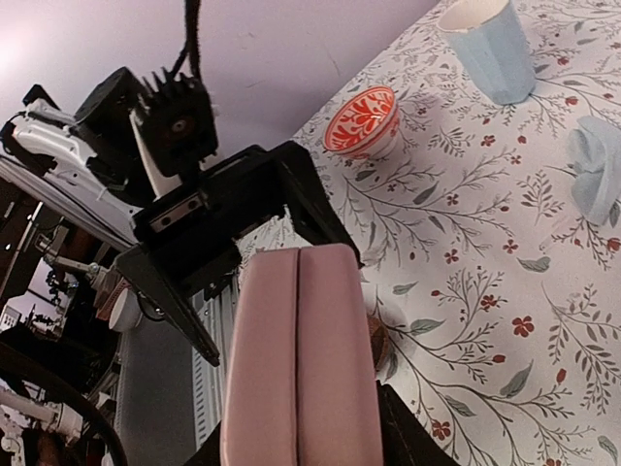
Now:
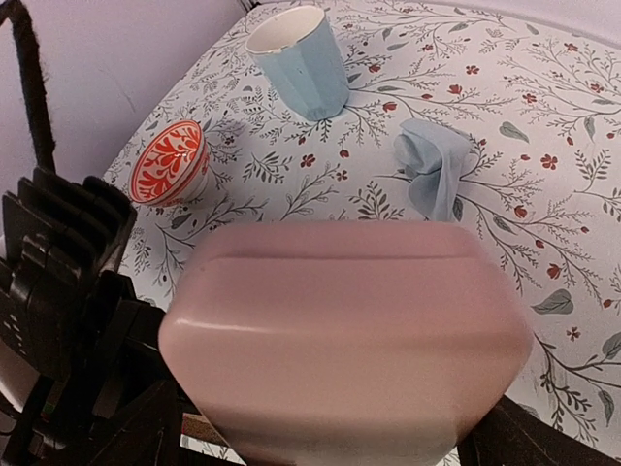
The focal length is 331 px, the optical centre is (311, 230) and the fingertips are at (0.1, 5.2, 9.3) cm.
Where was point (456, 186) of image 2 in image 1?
[616, 191]
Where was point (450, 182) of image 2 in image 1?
[611, 185]
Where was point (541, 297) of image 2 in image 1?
out of view
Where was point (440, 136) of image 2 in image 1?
[610, 137]
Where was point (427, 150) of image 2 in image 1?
[597, 150]
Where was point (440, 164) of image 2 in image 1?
[604, 165]
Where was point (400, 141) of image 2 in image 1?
[574, 136]
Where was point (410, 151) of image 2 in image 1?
[582, 148]
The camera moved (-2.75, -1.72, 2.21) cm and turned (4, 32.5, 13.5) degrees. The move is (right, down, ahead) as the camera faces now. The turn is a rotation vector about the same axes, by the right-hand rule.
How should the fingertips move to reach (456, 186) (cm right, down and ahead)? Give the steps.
Same point in image 1: (616, 191)
Lens distortion: too large to triangulate
Estimated depth ≈ 25.4 cm
Right of the camera ≈ 11.9 cm
Down from the camera ≈ -3.6 cm
From the fingertips = (right, down, depth) - fingertips = (11.9, -3.6, 25.4) - (0.1, 5.2, 9.3) = (11.8, -8.8, 16.1) cm
Between the fingers? no
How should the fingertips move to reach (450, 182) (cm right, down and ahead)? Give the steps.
Same point in image 1: (611, 185)
Lens distortion: too large to triangulate
Estimated depth ≈ 24.3 cm
Right of the camera ≈ 10.9 cm
Down from the camera ≈ -3.8 cm
From the fingertips = (right, down, depth) - fingertips = (10.9, -3.8, 24.3) - (0.1, 5.2, 9.3) = (10.8, -9.0, 15.0) cm
Between the fingers? no
